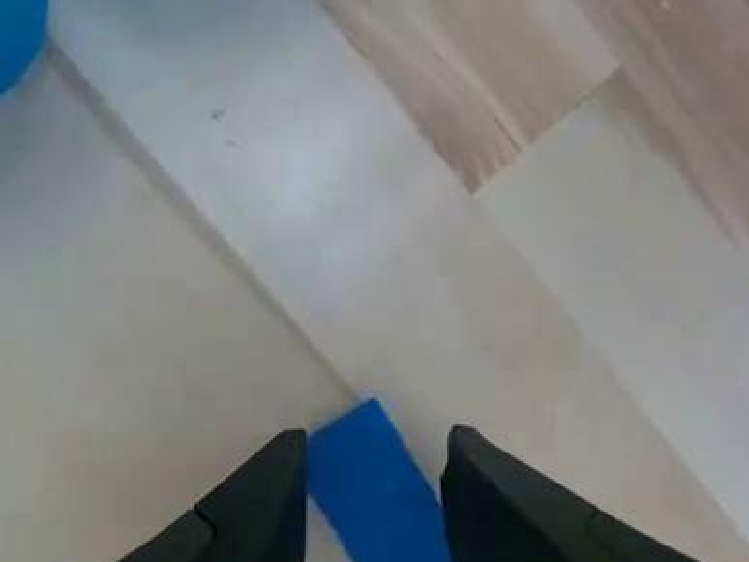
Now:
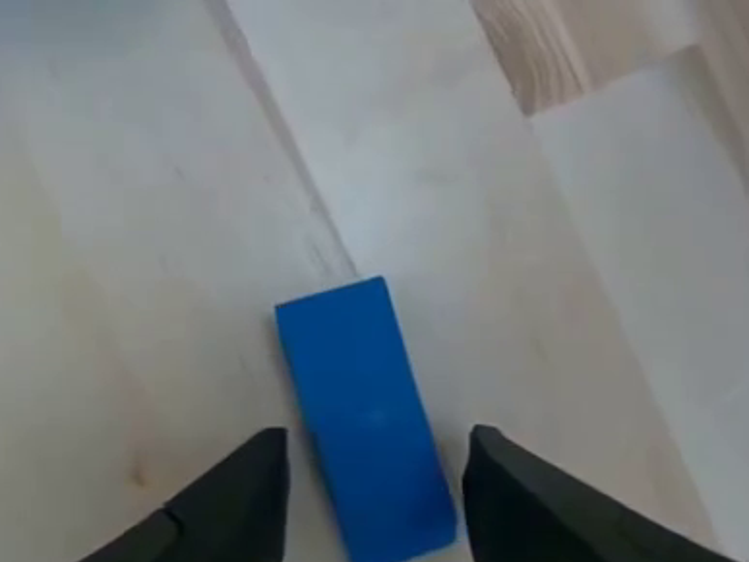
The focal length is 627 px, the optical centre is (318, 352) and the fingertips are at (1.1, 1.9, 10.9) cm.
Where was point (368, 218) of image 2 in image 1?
[348, 335]
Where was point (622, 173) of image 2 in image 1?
[572, 215]
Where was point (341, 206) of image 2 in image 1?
[320, 330]
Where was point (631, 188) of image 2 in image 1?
[584, 227]
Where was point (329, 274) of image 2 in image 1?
[327, 395]
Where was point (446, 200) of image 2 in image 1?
[414, 296]
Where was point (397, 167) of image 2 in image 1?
[364, 279]
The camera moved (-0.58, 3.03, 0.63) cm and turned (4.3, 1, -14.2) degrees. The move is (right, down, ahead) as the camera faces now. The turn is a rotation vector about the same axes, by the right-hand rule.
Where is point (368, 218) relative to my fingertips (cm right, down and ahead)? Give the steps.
Same point in image 1: (348, 335)
Lens distortion: small
Without the rotation = (348, 335) rotated by (-4.3, -1, 14.2) degrees = (335, 388)
Shift in y = 388 − 218 = 170 px
Pixels from centre = 388 − 352 = 36 px
Depth = (focal length × move down − pixels from centre × move ahead) / shift = (627 × 3.03 − 36 × 0.63) / 170 = (1899.81 − 22.68) / 170 = 1877.13 / 170 = 11.0 cm
Right of the camera = (x − centre x) × depth / focal length = (368 − 318) × 11.0 / 627 = 0.9 cm
Down from the camera = (y − centre y) × depth / focal length = (218 − 352) × 11.0 / 627 = -2.4 cm
Offset = (right, down, depth) − fingertips = (0.9, -2.4, 11.0) − (1.1, 1.9, 10.9) = (-0.2, -4.3, 0.1) cm
Is that point where the fingertips would close? no
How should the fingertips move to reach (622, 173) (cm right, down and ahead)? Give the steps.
Same point in image 1: (572, 215)
Lens distortion: small
Without the rotation = (572, 215) rotated by (-4.3, -1, 14.2) degrees = (577, 328)
Shift in y = 328 − 173 = 155 px
Pixels from centre = 328 − 352 = -24 px
Depth = (focal length × move down − pixels from centre × move ahead) / shift = (627 × 3.03 − (-24) × 0.63) / 155 = (1899.81 − (-15.12)) / 155 = 1914.93 / 155 = 12.4 cm
Right of the camera = (x − centre x) × depth / focal length = (622 − 318) × 12.4 / 627 = 6.0 cm
Down from the camera = (y − centre y) × depth / focal length = (173 − 352) × 12.4 / 627 = -3.5 cm
Offset = (right, down, depth) − fingertips = (6.0, -3.5, 12.4) − (1.1, 1.9, 10.9) = (4.9, -5.4, 1.5) cm
Is that point where the fingertips would close? no
